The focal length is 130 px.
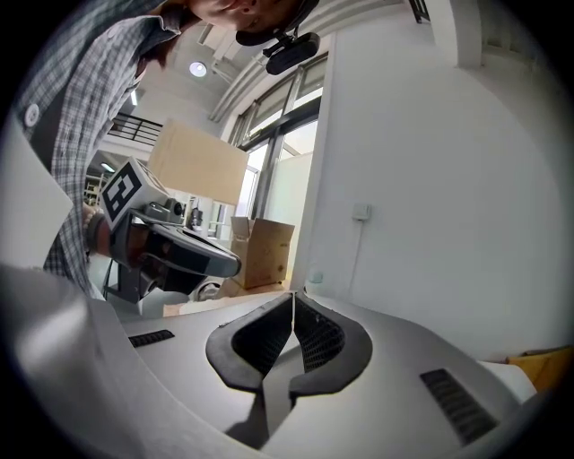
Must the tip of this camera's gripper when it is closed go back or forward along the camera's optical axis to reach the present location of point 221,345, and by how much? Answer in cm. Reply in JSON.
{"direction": "back", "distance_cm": 6.3}

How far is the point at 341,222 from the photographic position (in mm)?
705

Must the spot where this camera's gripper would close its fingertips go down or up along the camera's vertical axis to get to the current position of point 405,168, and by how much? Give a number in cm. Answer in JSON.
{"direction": "up", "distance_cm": 34.3}

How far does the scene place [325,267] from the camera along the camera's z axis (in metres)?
0.735

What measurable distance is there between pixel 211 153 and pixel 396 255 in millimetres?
1690

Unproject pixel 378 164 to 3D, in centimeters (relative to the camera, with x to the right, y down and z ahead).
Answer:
(45.1, -33.5, 59.0)

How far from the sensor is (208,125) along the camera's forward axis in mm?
3726

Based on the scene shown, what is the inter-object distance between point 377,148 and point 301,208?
0.850 m

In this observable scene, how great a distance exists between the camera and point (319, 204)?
81.0 cm

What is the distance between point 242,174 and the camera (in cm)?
144.7

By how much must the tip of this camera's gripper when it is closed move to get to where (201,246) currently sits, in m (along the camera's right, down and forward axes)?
(-0.084, -0.035, 0.015)

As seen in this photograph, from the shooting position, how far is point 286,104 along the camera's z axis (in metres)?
1.703

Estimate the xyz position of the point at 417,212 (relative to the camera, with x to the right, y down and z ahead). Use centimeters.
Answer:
(54.3, -7.5, 45.7)

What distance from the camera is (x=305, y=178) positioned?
1349 mm

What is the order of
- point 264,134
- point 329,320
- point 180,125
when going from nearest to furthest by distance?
point 329,320 → point 180,125 → point 264,134

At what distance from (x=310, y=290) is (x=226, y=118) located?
5490 millimetres

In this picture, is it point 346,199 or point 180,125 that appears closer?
point 346,199

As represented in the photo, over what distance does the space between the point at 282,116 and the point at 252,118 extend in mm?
1919

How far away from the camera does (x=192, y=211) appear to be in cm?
298.4

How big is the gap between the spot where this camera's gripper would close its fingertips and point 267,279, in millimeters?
824

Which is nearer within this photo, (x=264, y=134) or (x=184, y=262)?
(x=184, y=262)

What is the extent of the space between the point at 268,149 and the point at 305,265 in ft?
5.645

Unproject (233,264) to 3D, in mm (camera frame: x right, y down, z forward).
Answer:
(-63, 38, 139)

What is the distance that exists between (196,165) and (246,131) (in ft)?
8.303

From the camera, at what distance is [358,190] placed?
0.659m

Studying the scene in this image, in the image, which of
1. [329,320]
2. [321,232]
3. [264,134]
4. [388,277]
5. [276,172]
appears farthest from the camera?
[264,134]

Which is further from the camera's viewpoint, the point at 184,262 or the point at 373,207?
the point at 373,207
